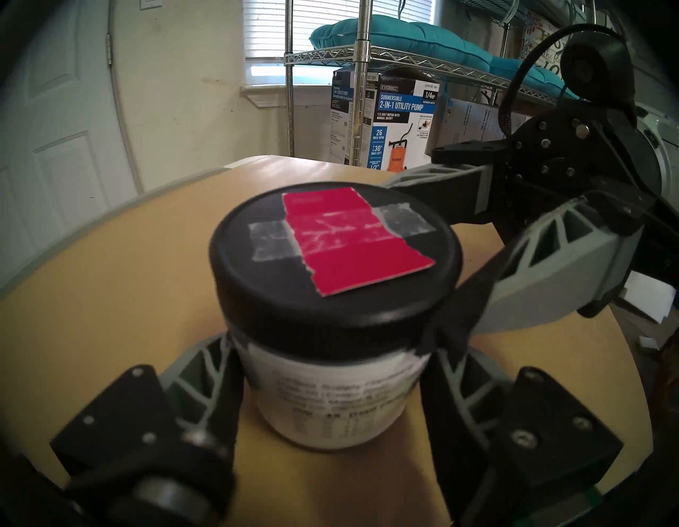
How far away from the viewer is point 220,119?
2.656 ft

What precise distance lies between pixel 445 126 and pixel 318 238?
4.736 feet

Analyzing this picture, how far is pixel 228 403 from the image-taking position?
7.7 cm

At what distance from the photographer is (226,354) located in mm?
85

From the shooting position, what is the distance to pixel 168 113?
0.724 meters

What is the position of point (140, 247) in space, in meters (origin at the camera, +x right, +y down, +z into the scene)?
(-0.165, -0.012, 0.196)

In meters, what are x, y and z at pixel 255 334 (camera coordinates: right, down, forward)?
(-0.020, 0.017, 0.060)

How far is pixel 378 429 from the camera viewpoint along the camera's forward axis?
0.089m

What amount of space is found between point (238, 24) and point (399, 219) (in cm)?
99.8

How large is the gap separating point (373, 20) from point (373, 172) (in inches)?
16.26

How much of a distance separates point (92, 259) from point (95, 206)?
2.964ft

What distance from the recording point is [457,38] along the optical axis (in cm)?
60.8

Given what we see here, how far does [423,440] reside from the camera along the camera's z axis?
0.328ft

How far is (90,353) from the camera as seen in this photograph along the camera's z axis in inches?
4.52

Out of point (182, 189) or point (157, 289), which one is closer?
point (157, 289)

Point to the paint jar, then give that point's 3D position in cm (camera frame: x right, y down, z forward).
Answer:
(331, 398), at (-0.2, 3.7, 6.8)

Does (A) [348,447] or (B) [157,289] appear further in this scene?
(B) [157,289]

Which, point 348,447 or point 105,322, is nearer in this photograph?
point 348,447
